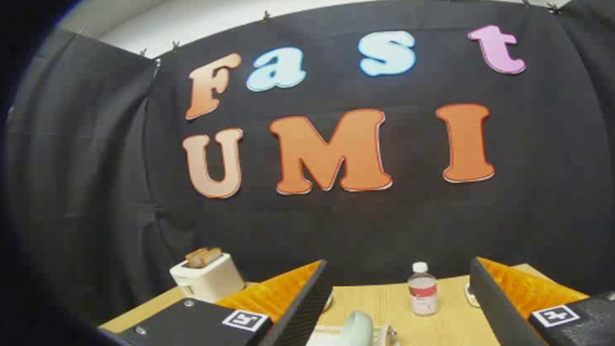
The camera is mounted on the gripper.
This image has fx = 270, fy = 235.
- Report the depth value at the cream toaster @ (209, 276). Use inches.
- Roughly 27in.
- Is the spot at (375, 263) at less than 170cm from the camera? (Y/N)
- Y
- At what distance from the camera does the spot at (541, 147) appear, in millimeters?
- It's roughly 580mm from the lens.
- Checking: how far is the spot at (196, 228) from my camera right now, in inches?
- 39in.
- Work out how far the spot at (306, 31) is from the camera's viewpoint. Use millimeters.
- The spot at (306, 31) sits about 824mm away.
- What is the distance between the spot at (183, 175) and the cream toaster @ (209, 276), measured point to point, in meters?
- About 0.48m apart.
